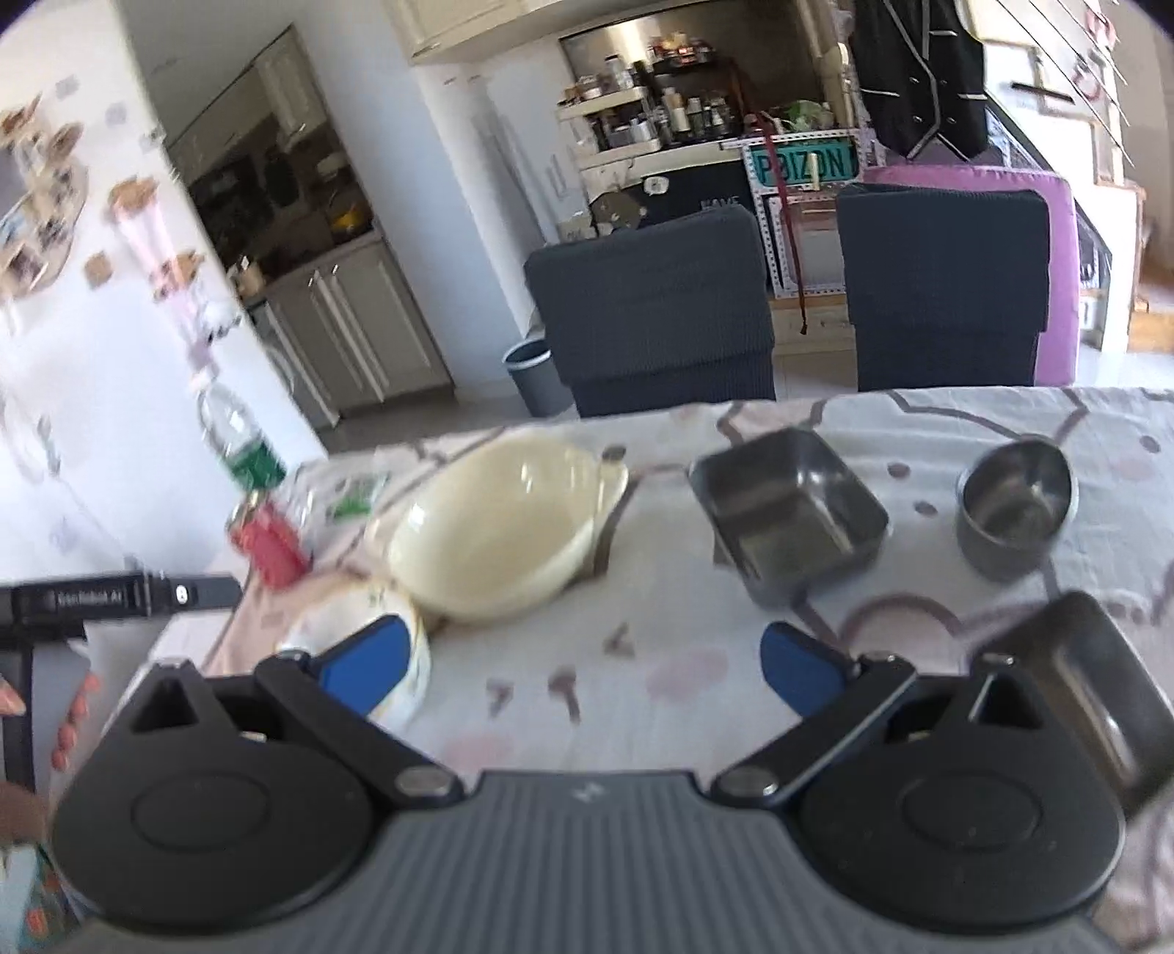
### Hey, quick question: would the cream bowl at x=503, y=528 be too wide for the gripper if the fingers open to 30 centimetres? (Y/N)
N

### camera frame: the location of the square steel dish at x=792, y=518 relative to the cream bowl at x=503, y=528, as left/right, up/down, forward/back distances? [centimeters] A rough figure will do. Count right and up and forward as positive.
(23, 1, -9)

